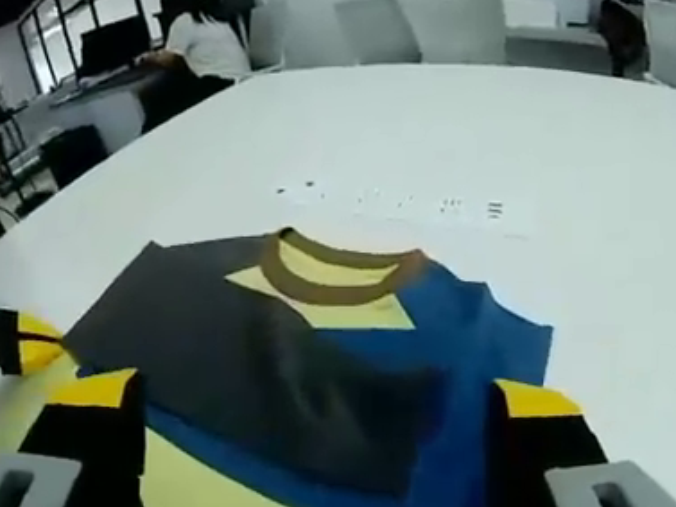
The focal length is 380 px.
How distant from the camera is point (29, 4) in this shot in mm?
3268

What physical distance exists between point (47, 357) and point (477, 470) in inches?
12.33

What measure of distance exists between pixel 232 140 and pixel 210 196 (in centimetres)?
18.2

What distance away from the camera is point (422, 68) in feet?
2.528

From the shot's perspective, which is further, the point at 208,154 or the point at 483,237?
the point at 208,154

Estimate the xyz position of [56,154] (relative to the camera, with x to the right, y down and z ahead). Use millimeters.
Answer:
(-1885, -617, 1961)

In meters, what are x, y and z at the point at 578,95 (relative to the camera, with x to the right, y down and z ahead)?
(0.439, -0.264, 0.535)

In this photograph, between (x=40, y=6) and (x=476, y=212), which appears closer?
(x=476, y=212)

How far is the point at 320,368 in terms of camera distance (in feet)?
0.738

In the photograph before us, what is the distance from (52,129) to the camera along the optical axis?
7.064ft

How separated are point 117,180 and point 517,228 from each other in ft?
1.914

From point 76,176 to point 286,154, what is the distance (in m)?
2.352

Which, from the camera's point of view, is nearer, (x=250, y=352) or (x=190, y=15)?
(x=250, y=352)

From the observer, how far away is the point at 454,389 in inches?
7.74

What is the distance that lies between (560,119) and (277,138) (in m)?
0.435

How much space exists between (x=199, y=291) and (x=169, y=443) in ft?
0.441

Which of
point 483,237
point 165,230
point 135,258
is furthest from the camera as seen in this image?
point 165,230

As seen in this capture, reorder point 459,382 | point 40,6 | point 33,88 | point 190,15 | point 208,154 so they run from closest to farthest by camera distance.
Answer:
point 459,382 < point 208,154 < point 190,15 < point 40,6 < point 33,88

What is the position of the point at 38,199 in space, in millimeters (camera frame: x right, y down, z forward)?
(-2422, -369, 2346)

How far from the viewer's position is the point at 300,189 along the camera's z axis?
414 millimetres

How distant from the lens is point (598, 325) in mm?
212

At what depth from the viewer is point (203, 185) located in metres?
0.464

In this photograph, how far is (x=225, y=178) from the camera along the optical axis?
1.538 feet
